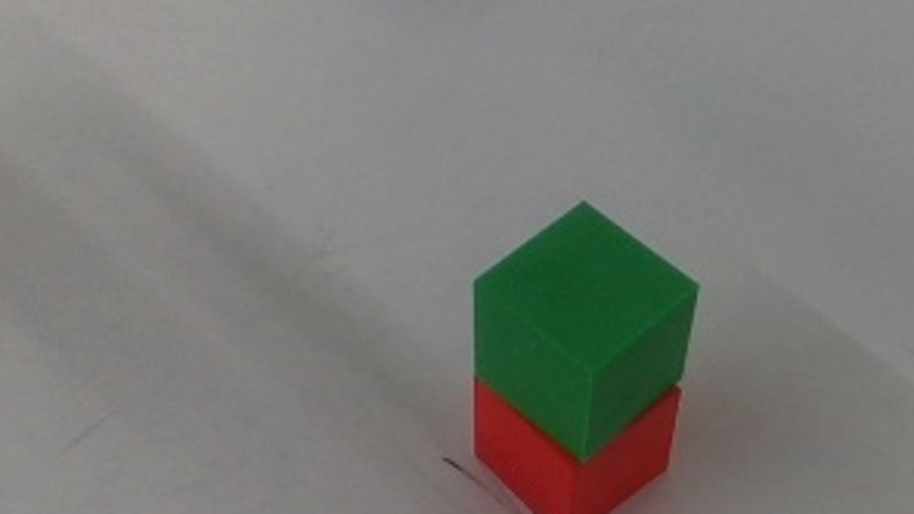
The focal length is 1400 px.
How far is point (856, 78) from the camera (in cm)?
65.4
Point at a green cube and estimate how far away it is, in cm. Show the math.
Location: (584, 301)
Edges: (501, 260), (662, 392)
Apparent size = sqrt((662 - 501)**2 + (392 - 260)**2) = 208 px
Actual size ~ 6.7 cm
Distance from the camera = focal length * actual size / apparent size = 1400 * 6.7 / 208 = 45.1 cm
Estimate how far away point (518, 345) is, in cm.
43.1
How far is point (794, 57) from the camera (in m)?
0.660
